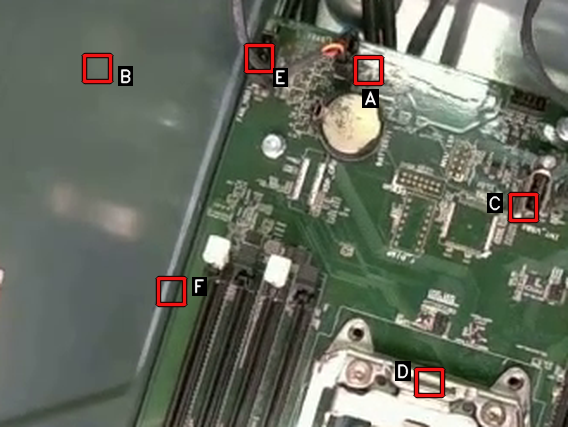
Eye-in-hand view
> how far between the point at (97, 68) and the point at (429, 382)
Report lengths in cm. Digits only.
13.6
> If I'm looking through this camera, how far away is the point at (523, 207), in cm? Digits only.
22.3
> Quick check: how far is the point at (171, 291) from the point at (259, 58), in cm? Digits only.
8.3
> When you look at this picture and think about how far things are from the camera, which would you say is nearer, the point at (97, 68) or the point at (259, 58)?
point at (97, 68)
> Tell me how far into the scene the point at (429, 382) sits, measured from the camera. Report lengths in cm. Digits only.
21.7
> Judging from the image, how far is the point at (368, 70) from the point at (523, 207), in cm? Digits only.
7.1
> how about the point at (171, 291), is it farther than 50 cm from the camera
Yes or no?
no
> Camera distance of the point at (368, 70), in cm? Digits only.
23.9
